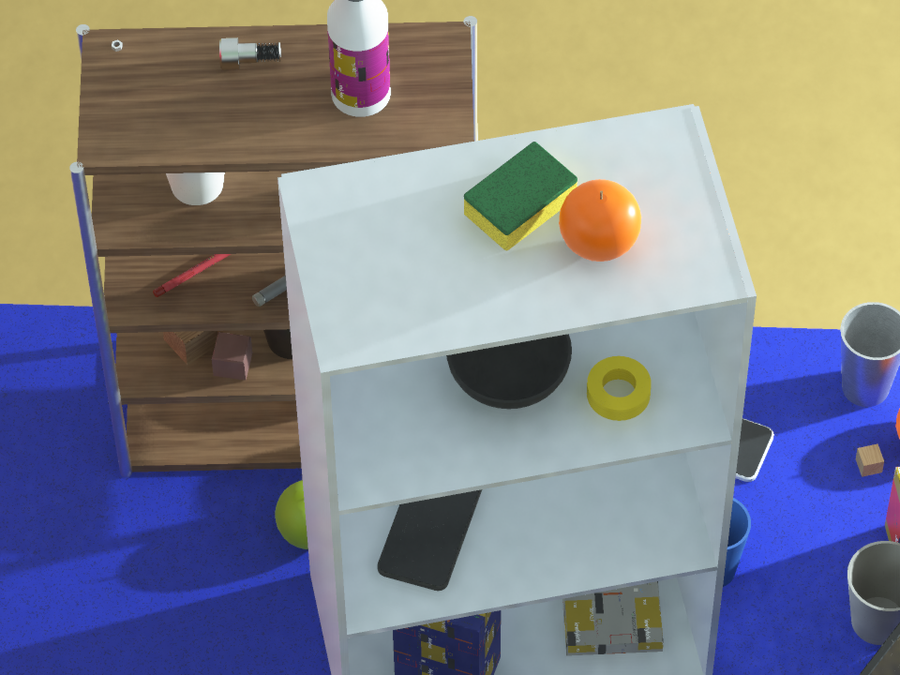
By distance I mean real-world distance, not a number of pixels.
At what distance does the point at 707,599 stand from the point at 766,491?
27.2 centimetres

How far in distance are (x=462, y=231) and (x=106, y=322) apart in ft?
1.943

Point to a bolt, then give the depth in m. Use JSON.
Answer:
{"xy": [245, 52], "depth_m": 3.463}

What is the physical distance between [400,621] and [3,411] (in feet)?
2.135

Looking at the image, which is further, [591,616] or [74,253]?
[74,253]

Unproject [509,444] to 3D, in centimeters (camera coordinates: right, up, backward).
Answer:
(5.6, -10.1, -333.8)

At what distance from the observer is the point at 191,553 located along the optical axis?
3839mm

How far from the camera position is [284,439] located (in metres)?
3.902

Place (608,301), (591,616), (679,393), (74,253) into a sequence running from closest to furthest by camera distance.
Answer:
(608,301), (679,393), (591,616), (74,253)

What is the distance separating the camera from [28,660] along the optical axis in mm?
3770

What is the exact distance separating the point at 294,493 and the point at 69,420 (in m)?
0.296

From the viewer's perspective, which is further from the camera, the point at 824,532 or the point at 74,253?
the point at 74,253

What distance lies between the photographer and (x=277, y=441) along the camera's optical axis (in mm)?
3901

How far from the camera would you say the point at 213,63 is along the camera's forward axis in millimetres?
3486

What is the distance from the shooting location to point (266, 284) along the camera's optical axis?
3.678m

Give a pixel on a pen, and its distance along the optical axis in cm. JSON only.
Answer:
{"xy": [188, 274], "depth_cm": 367.7}

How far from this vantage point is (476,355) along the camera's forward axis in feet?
11.103

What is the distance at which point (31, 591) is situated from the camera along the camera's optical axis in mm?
3816

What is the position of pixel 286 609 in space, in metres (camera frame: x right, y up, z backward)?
(-0.175, -0.291, -3.801)
